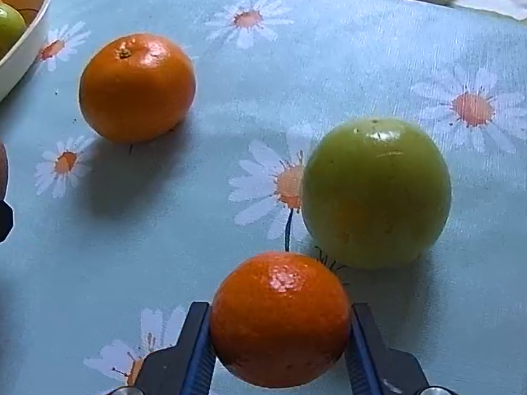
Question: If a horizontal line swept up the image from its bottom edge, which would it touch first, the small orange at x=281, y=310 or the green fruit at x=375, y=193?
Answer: the small orange

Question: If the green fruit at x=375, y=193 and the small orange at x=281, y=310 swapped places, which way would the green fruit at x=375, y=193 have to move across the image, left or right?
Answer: left

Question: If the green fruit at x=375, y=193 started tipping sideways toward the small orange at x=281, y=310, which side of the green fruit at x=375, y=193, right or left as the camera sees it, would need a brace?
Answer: left

